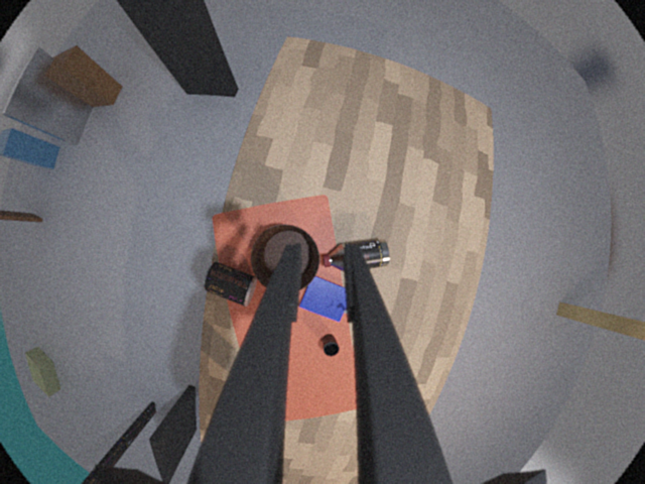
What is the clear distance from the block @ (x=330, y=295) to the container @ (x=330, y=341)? 4.1 cm.
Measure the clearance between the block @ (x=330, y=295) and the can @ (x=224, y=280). 11.5 cm.
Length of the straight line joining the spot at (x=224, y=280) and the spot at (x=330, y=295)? 24.4 cm.
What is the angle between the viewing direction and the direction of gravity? 5°.
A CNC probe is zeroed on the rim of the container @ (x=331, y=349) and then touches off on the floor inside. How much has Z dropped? 5.6 cm.
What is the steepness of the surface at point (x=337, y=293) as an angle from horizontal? 1°.
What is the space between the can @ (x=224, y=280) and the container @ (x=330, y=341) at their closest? 19.8 cm.
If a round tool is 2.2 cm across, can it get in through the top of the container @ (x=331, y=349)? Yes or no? Yes.
